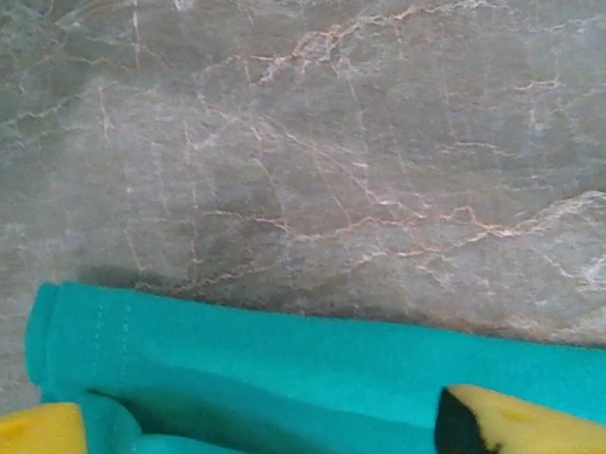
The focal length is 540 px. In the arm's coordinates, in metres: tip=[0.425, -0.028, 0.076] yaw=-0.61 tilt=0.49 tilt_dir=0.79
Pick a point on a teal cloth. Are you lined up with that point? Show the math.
Teal cloth: at (240, 425)
Spot straight below the gripper: (245, 361)
Gap right in the picture ≈ -0.002 m
Gap up in the picture ≈ -0.017 m
Picture right, in the arm's axes = (cos(yaw), sin(yaw)) = (cos(-0.61), sin(-0.61)) = (0.820, -0.573)
Picture up, in the arm's axes = (-sin(yaw), cos(yaw)) = (0.573, 0.820)
Move = gap right · picture right + gap up · picture up = -0.002 · (0.820, -0.573) + (-0.017) · (0.573, 0.820) = (-0.011, -0.013) m
New position = tip + move = (0.425, -0.028) + (-0.011, -0.013) = (0.414, -0.041) m
Distance to move = √((-0.011)² + (-0.013)²) = 0.017 m
Lined up (within 0.02 m)? 0.017 < 0.02, so yes
